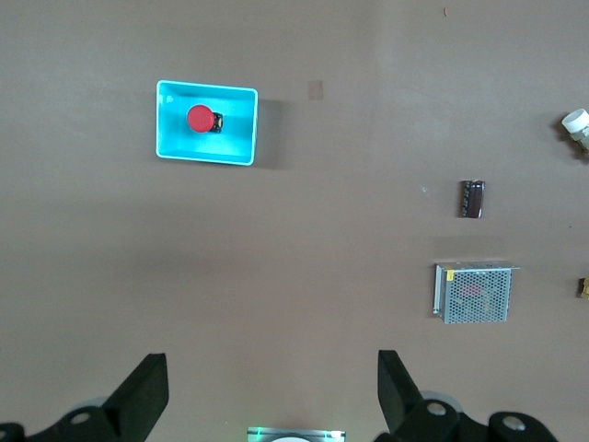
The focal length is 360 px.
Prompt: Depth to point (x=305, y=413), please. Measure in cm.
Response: About 69.0cm.

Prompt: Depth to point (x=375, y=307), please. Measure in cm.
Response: About 64.4cm.

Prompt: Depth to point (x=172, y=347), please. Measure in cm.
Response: About 66.0cm.

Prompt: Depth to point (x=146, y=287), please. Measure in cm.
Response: About 63.5cm.

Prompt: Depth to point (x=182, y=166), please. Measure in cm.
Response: About 59.1cm.

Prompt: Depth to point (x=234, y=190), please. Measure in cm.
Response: About 60.0cm.

